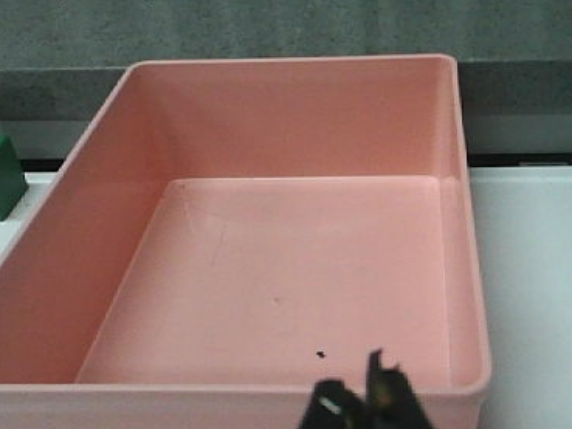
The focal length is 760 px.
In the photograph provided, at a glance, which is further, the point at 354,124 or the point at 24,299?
the point at 354,124

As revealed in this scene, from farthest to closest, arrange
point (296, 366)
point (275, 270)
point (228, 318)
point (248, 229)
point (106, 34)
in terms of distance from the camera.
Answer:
point (106, 34)
point (248, 229)
point (275, 270)
point (228, 318)
point (296, 366)

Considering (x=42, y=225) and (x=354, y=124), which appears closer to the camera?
(x=42, y=225)

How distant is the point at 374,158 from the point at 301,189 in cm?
6.2

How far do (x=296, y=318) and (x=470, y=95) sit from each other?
22.3 centimetres

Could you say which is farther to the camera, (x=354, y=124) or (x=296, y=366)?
(x=354, y=124)

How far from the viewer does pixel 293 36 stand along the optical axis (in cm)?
61.2

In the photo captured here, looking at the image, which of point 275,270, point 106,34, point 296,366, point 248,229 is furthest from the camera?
point 106,34

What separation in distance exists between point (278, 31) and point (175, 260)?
0.692ft

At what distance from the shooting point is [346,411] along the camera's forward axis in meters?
0.099

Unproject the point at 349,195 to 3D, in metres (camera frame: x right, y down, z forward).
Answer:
(0.049, -0.014, 0.582)

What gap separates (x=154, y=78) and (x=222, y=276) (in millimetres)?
160

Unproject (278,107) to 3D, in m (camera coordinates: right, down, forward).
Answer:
(-0.006, -0.080, 0.574)

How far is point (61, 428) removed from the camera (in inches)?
13.33

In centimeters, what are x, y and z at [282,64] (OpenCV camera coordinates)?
(-0.2, -10.8, 55.3)

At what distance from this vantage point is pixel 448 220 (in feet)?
1.620

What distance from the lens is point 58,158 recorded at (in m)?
0.655

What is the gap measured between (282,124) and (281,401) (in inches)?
12.11

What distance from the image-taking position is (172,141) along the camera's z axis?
602 mm

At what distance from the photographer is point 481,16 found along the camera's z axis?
0.611 meters

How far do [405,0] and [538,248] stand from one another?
0.843 ft

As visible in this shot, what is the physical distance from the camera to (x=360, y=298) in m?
0.489

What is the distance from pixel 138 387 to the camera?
317 mm
